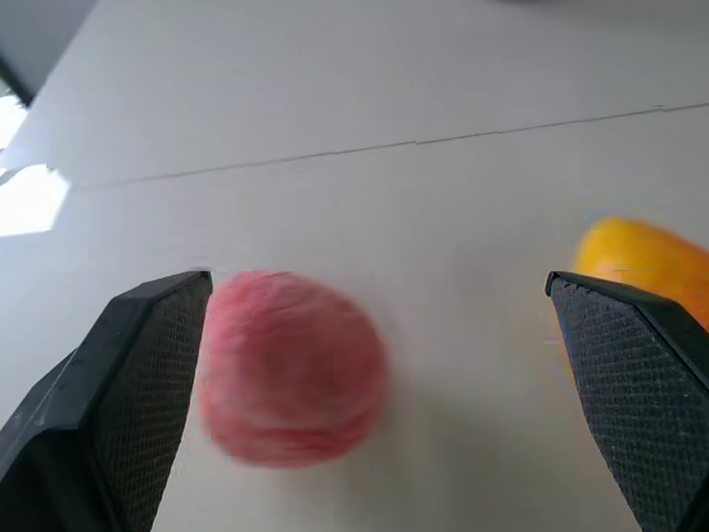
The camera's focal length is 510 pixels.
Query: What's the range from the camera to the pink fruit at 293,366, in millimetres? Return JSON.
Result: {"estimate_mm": 143}
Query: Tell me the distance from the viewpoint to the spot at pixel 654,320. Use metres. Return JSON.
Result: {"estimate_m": 0.072}
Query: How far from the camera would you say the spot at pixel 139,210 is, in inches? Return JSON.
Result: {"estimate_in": 10.9}
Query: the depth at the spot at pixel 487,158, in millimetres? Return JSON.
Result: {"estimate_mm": 250}
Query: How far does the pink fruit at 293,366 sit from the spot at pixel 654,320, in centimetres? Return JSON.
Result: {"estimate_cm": 9.4}
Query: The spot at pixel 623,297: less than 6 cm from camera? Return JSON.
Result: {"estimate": false}
